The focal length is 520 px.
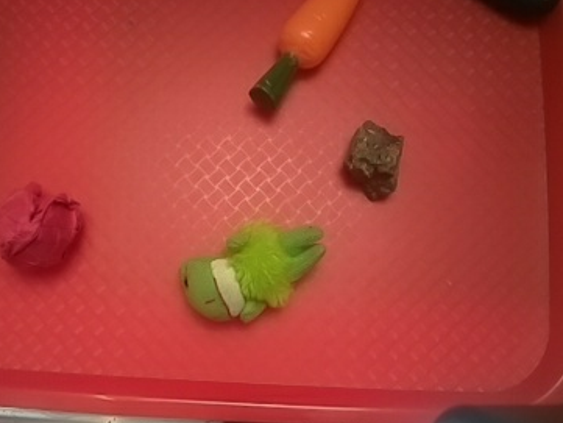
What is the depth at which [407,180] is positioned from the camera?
0.314 metres

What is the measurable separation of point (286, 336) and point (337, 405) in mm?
46

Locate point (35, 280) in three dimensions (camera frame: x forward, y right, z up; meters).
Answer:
(0.279, -0.141, -0.038)

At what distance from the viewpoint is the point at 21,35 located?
12.05 inches

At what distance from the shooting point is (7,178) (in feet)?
0.945

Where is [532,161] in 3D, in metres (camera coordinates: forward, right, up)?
(0.326, 0.151, 0.030)

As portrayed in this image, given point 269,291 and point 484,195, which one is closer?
point 269,291

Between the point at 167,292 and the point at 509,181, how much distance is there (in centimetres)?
21.2

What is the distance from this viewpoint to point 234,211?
0.980 feet

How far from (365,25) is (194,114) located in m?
0.119

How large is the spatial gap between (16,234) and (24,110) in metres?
0.095

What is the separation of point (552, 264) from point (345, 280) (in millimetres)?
124

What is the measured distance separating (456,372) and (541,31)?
0.725ft

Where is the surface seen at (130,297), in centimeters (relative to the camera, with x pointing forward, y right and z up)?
(28.3, -8.5, -4.8)

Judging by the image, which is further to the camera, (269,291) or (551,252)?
(551,252)

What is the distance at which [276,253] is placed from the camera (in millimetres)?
266

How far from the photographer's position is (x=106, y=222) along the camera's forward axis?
11.39 inches

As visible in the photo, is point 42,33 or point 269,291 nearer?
point 269,291

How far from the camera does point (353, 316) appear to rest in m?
0.295

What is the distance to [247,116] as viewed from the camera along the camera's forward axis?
1.018ft

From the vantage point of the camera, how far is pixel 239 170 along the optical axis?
0.304m
